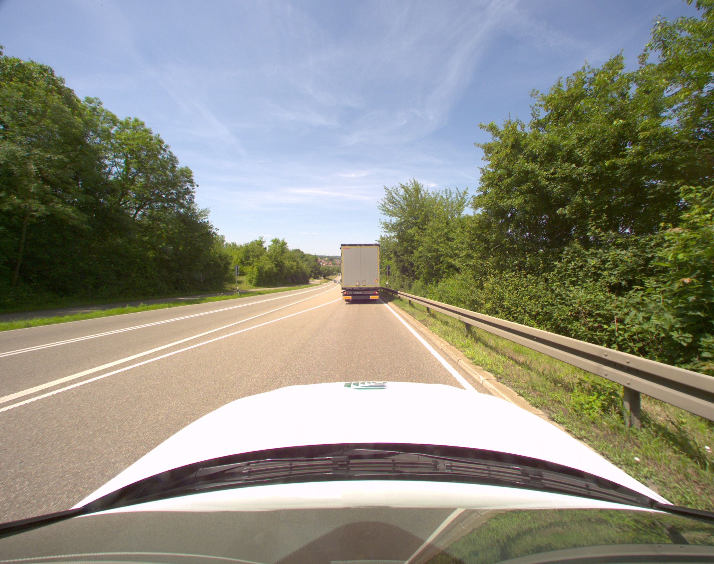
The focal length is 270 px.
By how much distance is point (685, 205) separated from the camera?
4.31m

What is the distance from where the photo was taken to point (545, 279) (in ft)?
24.6

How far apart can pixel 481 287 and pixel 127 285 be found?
2790cm

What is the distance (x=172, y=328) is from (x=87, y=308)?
47.0 feet

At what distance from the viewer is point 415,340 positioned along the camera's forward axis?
6842mm

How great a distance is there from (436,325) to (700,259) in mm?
5418

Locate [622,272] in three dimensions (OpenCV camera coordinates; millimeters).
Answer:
(5313, -156, 5443)

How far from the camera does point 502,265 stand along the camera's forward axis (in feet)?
31.5

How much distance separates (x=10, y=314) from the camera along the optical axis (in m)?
14.2

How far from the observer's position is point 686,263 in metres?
3.30

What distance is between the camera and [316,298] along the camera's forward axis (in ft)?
79.5

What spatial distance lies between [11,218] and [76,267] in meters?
4.05

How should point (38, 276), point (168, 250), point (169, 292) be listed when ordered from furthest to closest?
point (168, 250)
point (169, 292)
point (38, 276)

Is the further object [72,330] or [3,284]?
[3,284]

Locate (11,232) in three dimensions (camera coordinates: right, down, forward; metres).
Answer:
(-21.56, -2.94, 16.44)

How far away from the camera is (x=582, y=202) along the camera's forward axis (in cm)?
617

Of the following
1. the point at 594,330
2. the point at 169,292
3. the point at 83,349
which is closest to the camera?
the point at 594,330

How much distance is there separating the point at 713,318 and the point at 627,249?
3210 millimetres

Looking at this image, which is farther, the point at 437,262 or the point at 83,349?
the point at 437,262

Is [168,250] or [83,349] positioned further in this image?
[168,250]

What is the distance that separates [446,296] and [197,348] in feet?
39.9

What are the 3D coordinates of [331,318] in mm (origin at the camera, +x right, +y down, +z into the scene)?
(-1262, 1545, 11028)

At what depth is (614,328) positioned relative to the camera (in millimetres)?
4750
